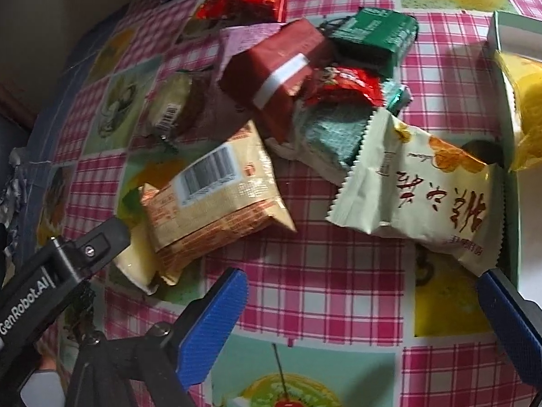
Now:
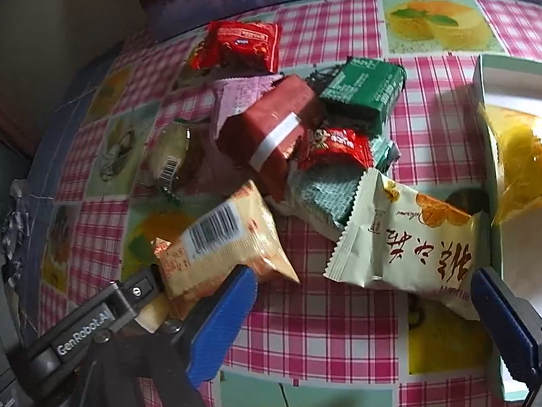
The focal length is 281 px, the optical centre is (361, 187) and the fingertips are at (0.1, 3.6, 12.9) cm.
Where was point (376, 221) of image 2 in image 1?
[386, 163]
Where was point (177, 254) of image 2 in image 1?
[166, 201]
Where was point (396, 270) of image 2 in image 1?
[406, 215]
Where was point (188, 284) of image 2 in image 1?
[176, 234]
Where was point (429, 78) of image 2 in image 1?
[442, 32]
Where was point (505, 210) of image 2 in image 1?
[522, 160]
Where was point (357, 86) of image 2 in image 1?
[369, 30]
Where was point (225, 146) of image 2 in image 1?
[227, 86]
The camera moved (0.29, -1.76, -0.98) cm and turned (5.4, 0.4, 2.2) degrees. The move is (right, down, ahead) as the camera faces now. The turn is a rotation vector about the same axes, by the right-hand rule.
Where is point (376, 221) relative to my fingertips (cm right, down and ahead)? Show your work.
Match in image 1: (386, 163)
Lens distortion: small
With the camera's turn undone = (386, 163) rotated by (-5.4, -0.4, -2.2) degrees = (384, 189)
Parallax in y = 189 - 221 = -32 px
Pixels from centre = 189 - 187 = 2 px
Depth = (focal length * move down - pixels from centre * move ahead) / parallax = (281 * (-1.76) - 2 * (-0.98)) / (-32) = (-494.56 - (-1.96)) / (-32) = -492.6 / (-32) = 15.4 cm
Right of the camera = (x - centre x) * depth / focal length = (376 - 361) * 15.4 / 281 = 0.8 cm
Down from the camera = (y - centre y) * depth / focal length = (221 - 187) * 15.4 / 281 = 1.9 cm
From the fingertips = (right, down, depth) - fingertips = (0.8, 1.9, 15.4) - (0.1, 3.6, 12.9) = (0.7, -1.7, 2.5) cm
Would the fingertips close on that exact spot? no
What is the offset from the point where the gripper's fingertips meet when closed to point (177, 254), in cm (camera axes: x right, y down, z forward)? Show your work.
Match in image 1: (166, 201)
Lens distortion: too large to triangulate
Depth ~ 13.4 cm
Right of the camera ~ -10.6 cm
Down from the camera ~ 3.9 cm
From the fingertips = (right, down, depth) - fingertips = (-10.6, 3.9, 13.4) - (0.1, 3.6, 12.9) = (-10.7, 0.3, 0.5) cm
Would the fingertips close on that exact spot? no
